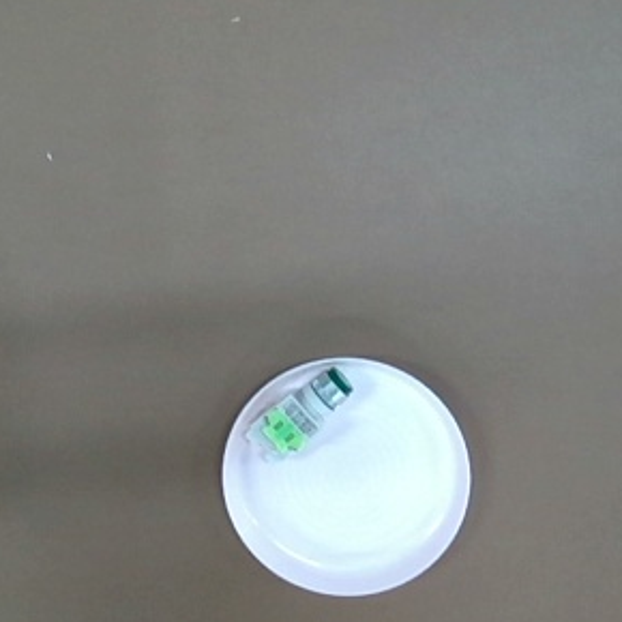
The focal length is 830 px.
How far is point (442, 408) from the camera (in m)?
0.608
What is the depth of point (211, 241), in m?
0.612
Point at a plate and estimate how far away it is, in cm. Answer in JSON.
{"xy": [350, 515], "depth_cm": 63.8}
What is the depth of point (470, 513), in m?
0.636
